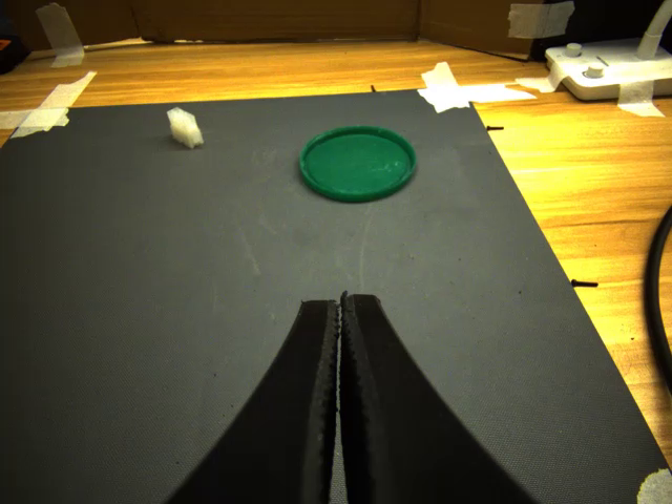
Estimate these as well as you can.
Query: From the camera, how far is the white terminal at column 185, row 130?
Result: 0.454 meters
